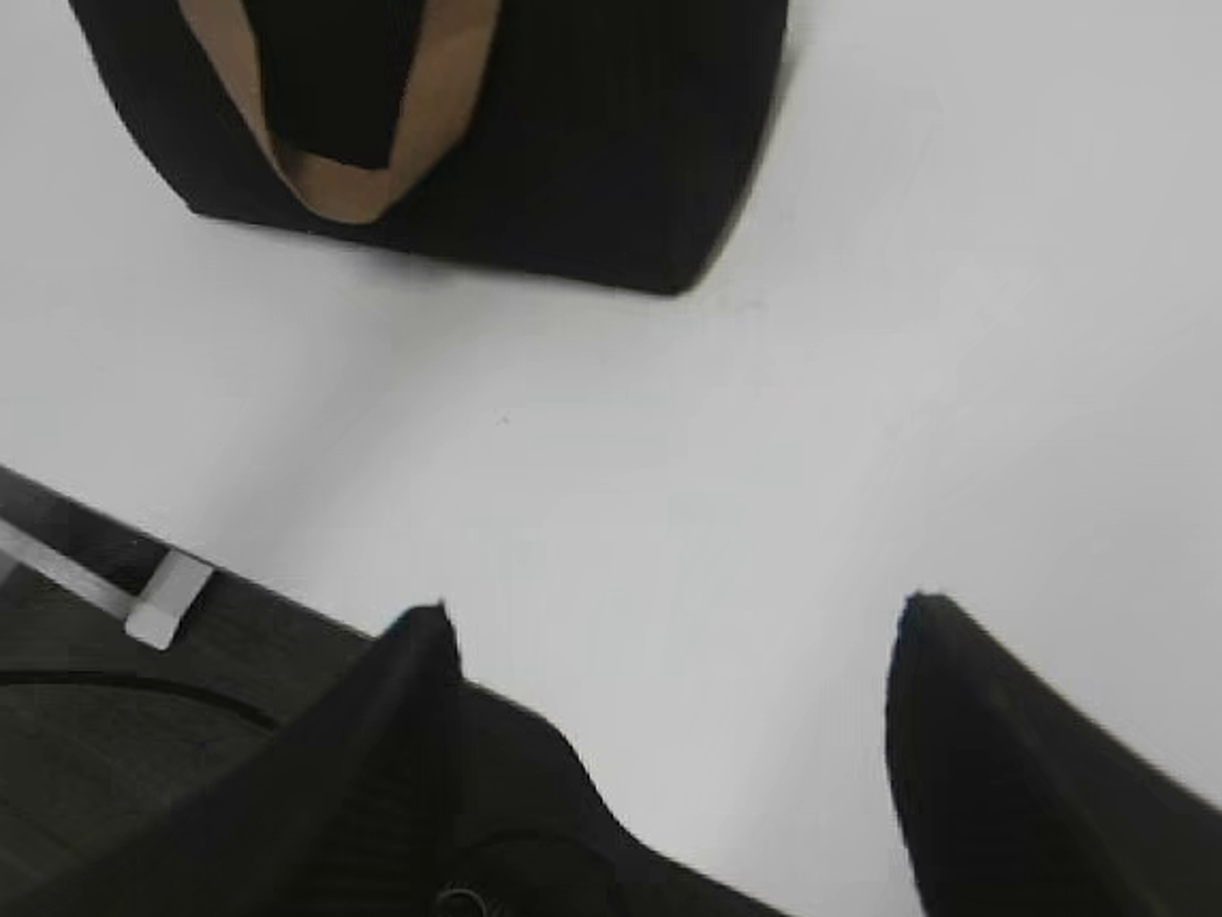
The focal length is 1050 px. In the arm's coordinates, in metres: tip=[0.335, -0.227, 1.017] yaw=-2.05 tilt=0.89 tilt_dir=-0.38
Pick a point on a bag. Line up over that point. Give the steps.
Bag: at (535, 144)
Going straight down, the gripper lands at: (760, 879)
Gap right in the picture ≈ -0.067 m
Gap up in the picture ≈ 0.247 m
Picture right, in the arm's axes = (cos(yaw), sin(yaw)) = (cos(-2.05), sin(-2.05)) = (-0.461, -0.887)
Picture up, in the arm's axes = (-sin(yaw), cos(yaw)) = (0.887, -0.461)
Move = gap right × picture right + gap up × picture up = -0.067 × (-0.461, -0.887) + 0.247 × (0.887, -0.461) = (0.250, -0.054) m
Target = tip + move = (0.335, -0.227) + (0.250, -0.054) = (0.585, -0.281) m
Distance to move = √(0.250² + (-0.054)²) = 0.256 m
Lined up to begin with (within 0.02 m)? 0.256 ≥ 0.02, so no
